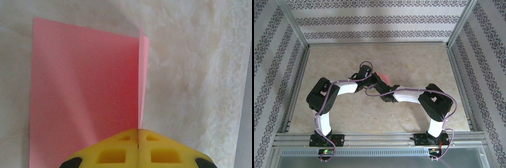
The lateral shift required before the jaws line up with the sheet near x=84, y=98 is 3.6cm left.
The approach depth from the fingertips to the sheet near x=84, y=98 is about 3.2cm.
